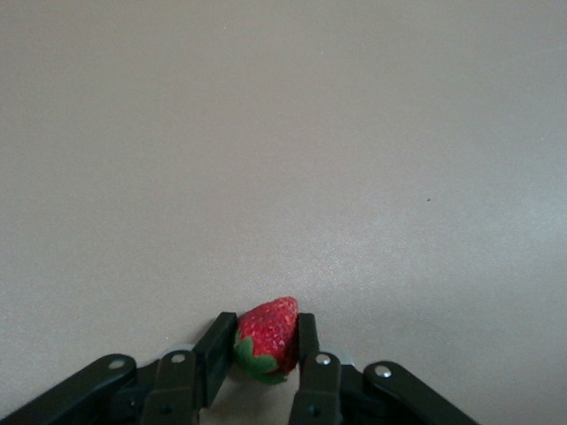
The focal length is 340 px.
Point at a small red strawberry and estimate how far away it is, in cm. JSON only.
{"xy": [268, 337], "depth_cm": 13.8}
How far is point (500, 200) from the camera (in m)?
0.23
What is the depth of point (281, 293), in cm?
17.2
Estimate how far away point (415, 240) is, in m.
0.20
